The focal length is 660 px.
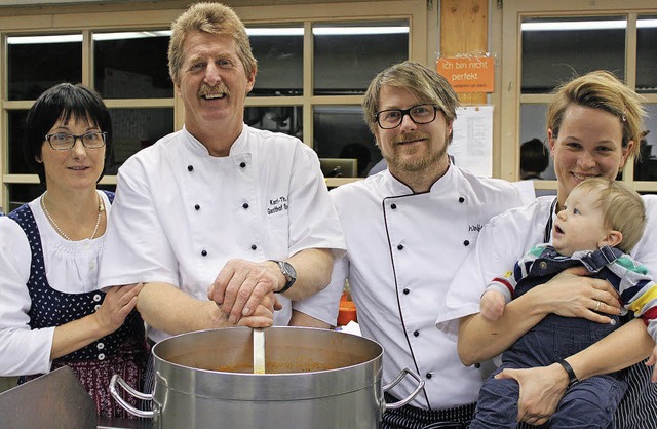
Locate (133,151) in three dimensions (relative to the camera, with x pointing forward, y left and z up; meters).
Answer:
(3.68, 1.08, 0.35)

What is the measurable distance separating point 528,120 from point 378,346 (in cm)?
240

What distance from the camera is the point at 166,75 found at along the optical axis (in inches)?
141

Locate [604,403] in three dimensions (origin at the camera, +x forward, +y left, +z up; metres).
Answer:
(1.34, -0.56, -0.38)

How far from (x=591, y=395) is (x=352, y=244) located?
711mm

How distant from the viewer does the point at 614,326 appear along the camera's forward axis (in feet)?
4.75

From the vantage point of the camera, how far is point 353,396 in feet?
3.09

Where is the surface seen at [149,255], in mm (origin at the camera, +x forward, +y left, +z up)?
(1507, 408, -92)

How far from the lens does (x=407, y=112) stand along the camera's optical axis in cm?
174

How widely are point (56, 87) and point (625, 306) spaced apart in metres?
1.48

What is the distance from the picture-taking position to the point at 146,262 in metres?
1.50

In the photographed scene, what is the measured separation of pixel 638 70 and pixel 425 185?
6.28ft

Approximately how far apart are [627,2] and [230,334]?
9.02ft

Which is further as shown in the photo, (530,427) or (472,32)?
(472,32)

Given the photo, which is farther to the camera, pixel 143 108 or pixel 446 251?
pixel 143 108

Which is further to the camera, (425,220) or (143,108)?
(143,108)

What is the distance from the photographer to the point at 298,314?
5.41 feet

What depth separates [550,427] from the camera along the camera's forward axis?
137cm

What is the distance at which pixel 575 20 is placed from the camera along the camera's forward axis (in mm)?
3195

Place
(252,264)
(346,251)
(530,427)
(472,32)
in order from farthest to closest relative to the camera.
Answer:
(472,32), (346,251), (530,427), (252,264)

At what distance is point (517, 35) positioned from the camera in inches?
124

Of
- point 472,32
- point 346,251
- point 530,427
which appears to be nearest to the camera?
point 530,427

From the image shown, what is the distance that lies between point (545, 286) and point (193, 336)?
0.81m
